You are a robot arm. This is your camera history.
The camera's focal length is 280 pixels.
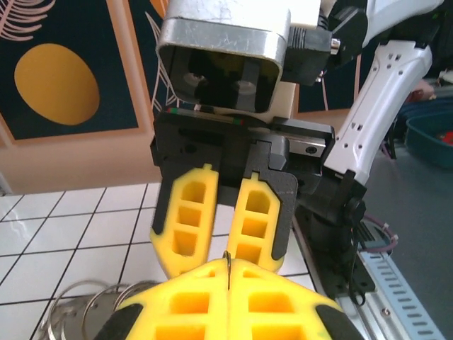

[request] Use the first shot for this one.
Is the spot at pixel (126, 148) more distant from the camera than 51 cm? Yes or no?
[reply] yes
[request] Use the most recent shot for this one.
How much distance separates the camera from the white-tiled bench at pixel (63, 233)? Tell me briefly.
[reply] Close to 54.5 cm.
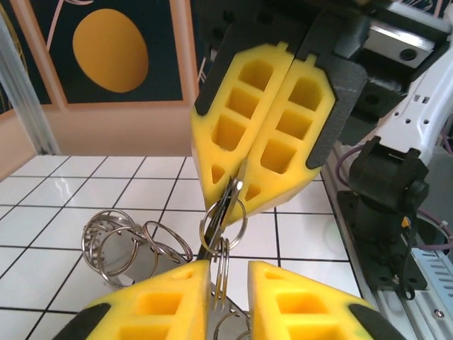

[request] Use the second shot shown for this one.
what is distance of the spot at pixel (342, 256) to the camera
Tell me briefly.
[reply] 40.1 cm or so.
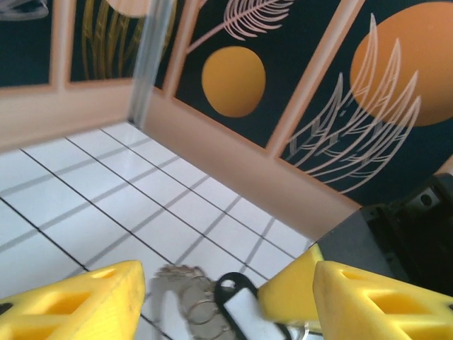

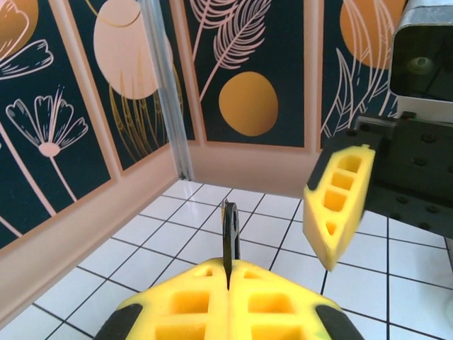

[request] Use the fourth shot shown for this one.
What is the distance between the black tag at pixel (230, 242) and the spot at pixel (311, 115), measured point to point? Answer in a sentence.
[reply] The distance is about 67.9 cm.
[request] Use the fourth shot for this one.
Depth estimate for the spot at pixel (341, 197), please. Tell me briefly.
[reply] Estimated at 13.9 cm.
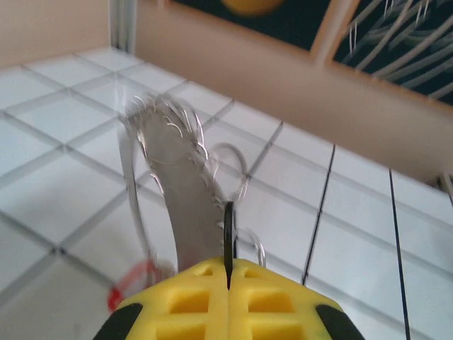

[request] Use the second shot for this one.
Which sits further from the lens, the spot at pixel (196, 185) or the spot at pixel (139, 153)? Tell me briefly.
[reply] The spot at pixel (139, 153).
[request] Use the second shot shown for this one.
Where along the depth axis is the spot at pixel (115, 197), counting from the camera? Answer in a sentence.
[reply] The camera is 54.9 cm from the spot at pixel (115, 197).
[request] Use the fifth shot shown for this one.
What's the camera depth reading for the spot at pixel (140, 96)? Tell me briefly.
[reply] Estimated at 45.6 cm.
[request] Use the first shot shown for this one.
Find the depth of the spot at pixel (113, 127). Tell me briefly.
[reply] Maybe 68.1 cm.
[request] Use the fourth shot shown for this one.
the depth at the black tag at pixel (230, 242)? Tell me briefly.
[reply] Looks like 8.6 cm.
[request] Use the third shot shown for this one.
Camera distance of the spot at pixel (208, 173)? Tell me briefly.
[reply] Somewhere near 83.2 cm.
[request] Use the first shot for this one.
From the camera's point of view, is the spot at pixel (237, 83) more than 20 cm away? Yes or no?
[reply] no
